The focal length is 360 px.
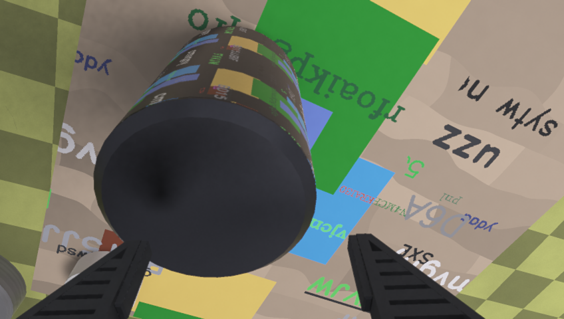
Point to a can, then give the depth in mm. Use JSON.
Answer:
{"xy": [213, 159], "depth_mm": 110}

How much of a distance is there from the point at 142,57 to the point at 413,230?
8.66 inches

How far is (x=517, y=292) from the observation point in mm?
315

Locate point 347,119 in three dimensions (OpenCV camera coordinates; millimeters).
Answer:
(41, -25, 225)

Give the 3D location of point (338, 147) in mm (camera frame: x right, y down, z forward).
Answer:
(36, -8, 235)

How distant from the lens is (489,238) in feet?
0.917

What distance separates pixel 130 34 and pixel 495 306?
14.14 inches

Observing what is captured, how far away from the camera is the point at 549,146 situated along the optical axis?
9.38 inches

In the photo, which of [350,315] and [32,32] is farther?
[350,315]

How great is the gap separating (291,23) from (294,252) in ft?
0.557

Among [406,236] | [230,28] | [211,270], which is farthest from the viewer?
[406,236]

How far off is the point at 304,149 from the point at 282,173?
1.1 centimetres

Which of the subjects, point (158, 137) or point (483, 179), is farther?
point (483, 179)

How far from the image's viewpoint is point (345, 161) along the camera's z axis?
0.790 feet

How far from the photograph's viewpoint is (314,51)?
203mm

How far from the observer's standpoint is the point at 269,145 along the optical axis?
0.354ft

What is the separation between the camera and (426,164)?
24.3 centimetres

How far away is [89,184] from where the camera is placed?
246mm
